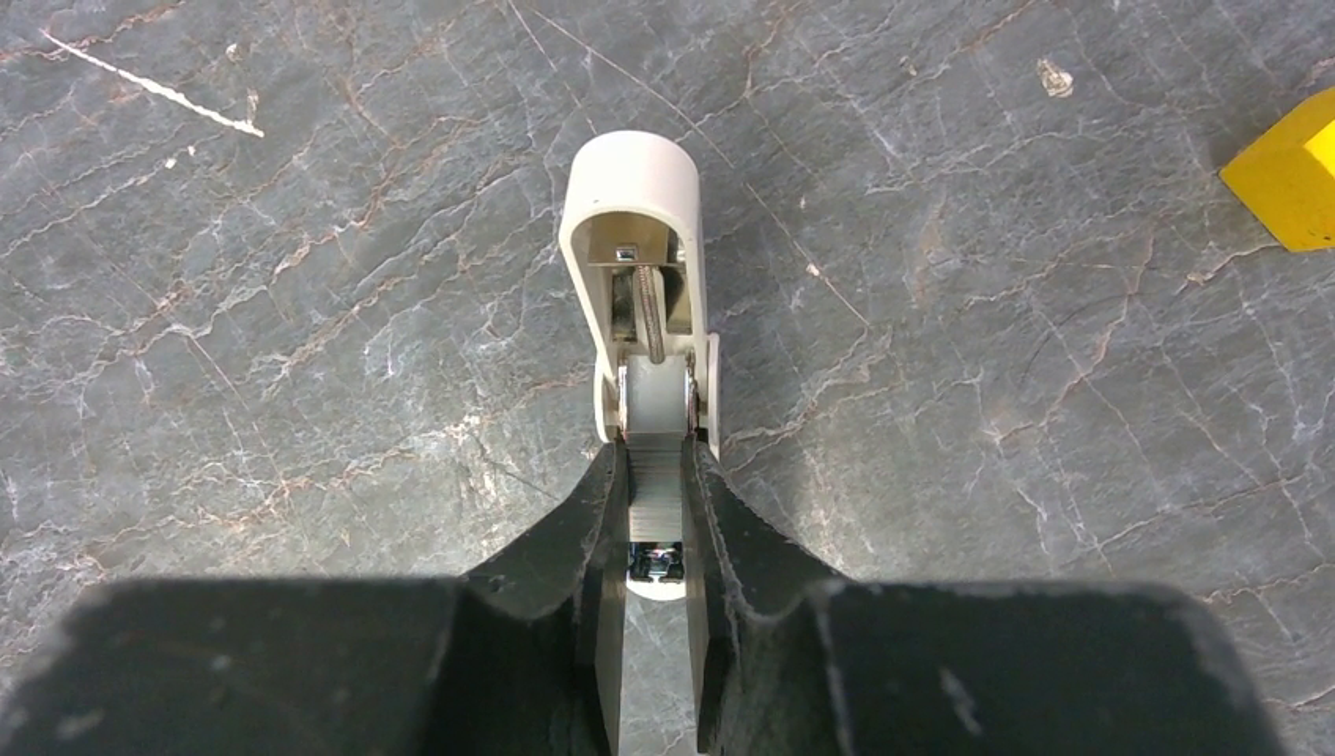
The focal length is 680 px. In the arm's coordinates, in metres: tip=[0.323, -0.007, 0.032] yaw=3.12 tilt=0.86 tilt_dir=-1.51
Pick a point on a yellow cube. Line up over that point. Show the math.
Yellow cube: pixel (1277, 177)
Where the gripper would land: (659, 453)
Offset right in the image ≈ 0.132 m
Offset up in the image ≈ 0.061 m
Image right, in the arm's axes = (cos(yaw), sin(yaw)) = (cos(3.12), sin(3.12)) = (-1.000, 0.022)
Image up, in the arm's axes = (-sin(yaw), cos(yaw)) = (-0.022, -1.000)
Move = offset right · image right + offset up · image up = 0.132 · (-1.000, 0.022) + 0.061 · (-0.022, -1.000) = (-0.133, -0.058) m
Target = tip + move = (0.323, -0.007) + (-0.133, -0.058) = (0.190, -0.065) m
Distance to move = √((-0.133)² + (-0.058)²) = 0.145 m
Lined up before moving (within 0.02 m)? 0.145 ≥ 0.02, so no
